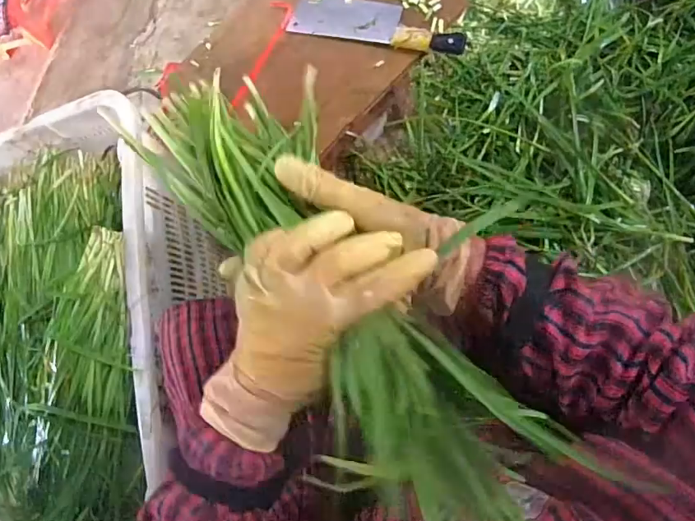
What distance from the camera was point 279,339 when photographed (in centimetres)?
30.5

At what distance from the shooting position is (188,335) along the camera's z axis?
486mm

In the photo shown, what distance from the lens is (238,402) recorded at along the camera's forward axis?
0.332 metres

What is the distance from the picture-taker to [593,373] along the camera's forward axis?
0.999ft

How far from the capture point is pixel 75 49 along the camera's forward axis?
1.095m

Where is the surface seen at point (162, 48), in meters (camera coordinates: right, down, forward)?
(-0.450, -0.500, 1.086)

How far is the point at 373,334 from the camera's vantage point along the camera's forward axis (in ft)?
0.972

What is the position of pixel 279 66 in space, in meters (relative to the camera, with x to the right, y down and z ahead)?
(-0.095, -0.272, 0.669)

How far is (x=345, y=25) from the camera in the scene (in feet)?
2.189

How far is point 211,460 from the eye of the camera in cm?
32.6

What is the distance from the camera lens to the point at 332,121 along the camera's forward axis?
65.5 centimetres
